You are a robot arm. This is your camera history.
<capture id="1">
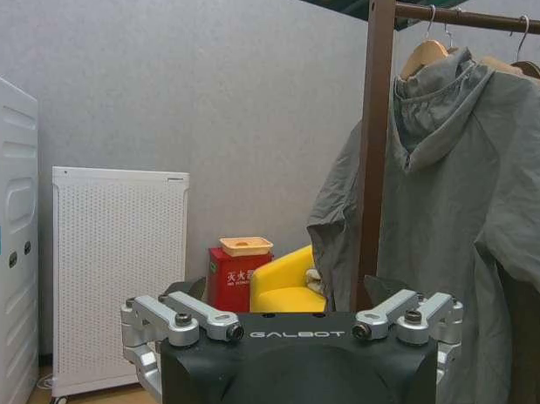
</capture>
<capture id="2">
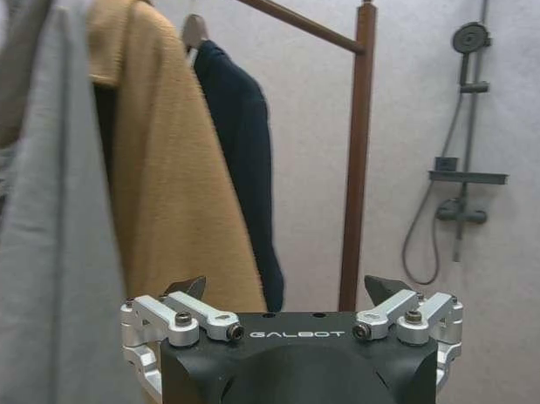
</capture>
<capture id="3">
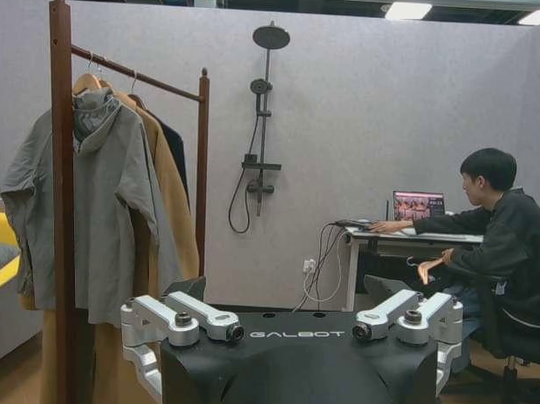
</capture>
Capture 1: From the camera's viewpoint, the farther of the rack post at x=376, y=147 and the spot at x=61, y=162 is the spot at x=61, y=162.
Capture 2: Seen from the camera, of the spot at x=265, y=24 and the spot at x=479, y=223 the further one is the spot at x=265, y=24.
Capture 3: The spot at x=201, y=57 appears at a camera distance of 2.37 metres.
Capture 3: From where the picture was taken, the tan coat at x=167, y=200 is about 0.99 metres away.
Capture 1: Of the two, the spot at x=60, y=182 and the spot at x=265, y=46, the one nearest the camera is the spot at x=60, y=182.
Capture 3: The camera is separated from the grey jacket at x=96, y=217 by 0.96 metres.
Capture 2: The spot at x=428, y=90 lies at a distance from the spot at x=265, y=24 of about 0.93 metres.
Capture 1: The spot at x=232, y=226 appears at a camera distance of 2.18 metres.
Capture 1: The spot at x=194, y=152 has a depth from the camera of 2.02 metres.
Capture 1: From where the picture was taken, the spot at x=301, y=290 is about 1.95 metres away.
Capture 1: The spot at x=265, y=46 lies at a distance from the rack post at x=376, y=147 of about 1.79 metres.
